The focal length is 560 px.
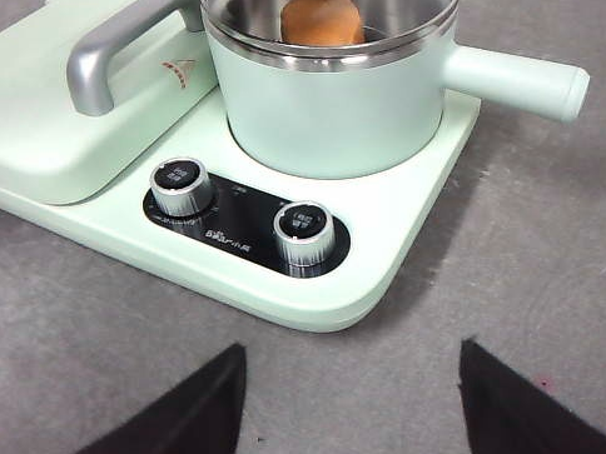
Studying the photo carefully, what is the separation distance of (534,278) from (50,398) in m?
0.30

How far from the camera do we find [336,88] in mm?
306

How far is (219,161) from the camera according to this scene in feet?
1.24

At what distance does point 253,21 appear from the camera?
37.2cm

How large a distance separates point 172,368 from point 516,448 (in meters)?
0.28

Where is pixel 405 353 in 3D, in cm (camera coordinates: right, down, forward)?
(6.1, 7.6, 33.4)

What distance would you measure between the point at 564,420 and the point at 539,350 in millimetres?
266

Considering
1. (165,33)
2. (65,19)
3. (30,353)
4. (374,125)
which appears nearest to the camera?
(374,125)

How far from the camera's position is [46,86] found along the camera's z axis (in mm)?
388

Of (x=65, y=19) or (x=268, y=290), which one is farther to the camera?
(x=65, y=19)

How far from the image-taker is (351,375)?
0.33 meters

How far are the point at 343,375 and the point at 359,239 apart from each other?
8.0cm

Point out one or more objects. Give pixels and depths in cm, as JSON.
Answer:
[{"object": "orange-brown potato", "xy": [322, 18], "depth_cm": 33.5}, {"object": "steamer", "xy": [327, 104], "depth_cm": 31.4}]

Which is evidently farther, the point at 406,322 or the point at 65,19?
the point at 65,19

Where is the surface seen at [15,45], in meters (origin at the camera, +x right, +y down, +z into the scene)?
(-0.209, -0.133, 0.433)

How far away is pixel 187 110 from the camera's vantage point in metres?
0.41

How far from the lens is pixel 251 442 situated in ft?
1.01

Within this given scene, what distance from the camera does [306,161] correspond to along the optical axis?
1.152 feet
